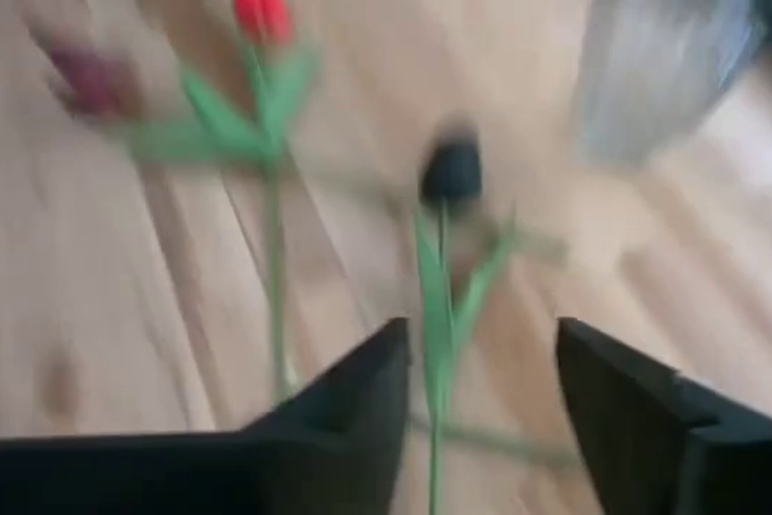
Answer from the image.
The gripper tips — how far from the near-black tulip at (451, 169)?
Answer:
16.5 cm
